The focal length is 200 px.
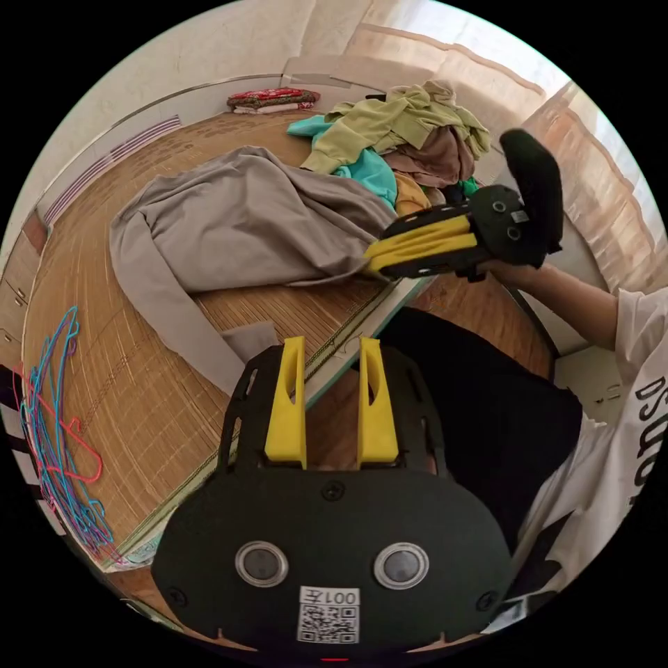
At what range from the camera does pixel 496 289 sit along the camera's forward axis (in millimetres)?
1193

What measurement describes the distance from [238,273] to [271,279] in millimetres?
42

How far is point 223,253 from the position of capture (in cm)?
20.4

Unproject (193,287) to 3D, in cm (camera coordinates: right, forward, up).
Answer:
(-17.5, 19.4, 6.0)

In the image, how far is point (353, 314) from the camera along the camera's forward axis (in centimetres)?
22.7

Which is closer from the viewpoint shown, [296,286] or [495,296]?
[296,286]

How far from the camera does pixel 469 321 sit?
999mm

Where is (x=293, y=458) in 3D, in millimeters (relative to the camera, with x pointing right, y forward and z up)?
(-16, 61, -43)

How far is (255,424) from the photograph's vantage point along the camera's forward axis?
0.228 ft

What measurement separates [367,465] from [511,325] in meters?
1.657

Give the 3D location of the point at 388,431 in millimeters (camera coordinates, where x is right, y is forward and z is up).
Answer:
(19, 69, -36)

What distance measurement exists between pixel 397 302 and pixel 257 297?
176mm

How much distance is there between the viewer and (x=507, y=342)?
1.036m

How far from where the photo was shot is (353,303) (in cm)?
23.4

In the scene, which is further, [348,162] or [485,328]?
[485,328]

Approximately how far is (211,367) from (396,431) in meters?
0.168

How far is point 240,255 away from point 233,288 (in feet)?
0.138

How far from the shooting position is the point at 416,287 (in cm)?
26.5

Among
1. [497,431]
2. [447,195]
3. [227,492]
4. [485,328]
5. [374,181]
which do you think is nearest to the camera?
[227,492]

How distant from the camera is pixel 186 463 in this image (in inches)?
5.75

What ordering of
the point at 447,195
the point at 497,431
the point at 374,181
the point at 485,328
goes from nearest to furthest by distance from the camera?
the point at 497,431 → the point at 374,181 → the point at 447,195 → the point at 485,328

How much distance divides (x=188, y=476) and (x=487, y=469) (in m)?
0.321

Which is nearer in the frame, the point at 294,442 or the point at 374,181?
the point at 294,442
